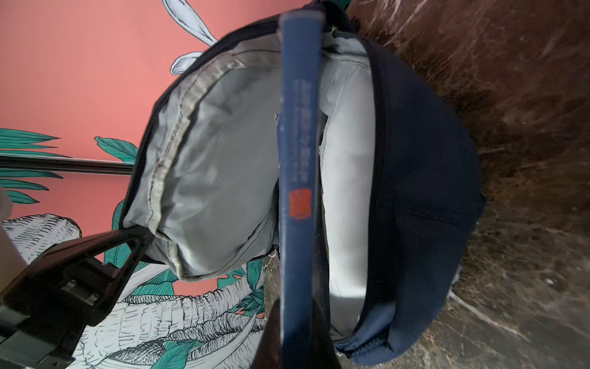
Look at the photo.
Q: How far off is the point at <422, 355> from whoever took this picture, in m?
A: 0.183 meters
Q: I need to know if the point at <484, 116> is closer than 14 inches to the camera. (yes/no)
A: yes
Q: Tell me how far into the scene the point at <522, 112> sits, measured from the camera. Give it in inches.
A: 5.1 inches
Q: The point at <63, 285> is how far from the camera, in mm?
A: 166 millimeters
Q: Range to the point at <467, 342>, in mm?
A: 151 millimeters
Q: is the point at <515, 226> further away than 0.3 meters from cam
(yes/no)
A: no
